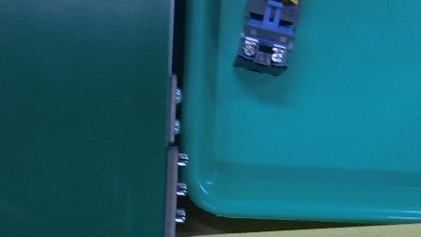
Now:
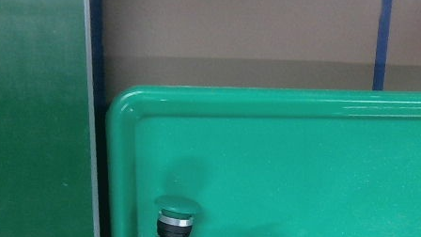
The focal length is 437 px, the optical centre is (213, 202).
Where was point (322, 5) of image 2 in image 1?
out of view
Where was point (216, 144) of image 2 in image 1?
out of view
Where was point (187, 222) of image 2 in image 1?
out of view
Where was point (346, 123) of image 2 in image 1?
out of view
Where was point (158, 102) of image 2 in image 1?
out of view
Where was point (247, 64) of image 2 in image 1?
out of view
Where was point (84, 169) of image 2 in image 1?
out of view
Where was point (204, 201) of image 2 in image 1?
out of view
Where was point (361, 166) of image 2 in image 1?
out of view
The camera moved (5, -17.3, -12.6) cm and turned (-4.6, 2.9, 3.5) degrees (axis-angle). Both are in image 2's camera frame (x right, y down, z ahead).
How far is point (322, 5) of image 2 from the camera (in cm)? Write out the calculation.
In image 1: out of view, so can't triangulate
Depth by eye ≈ 36.3 cm
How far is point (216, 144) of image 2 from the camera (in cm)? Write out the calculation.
In image 1: out of view, so can't triangulate
Depth by eye ≈ 37.2 cm
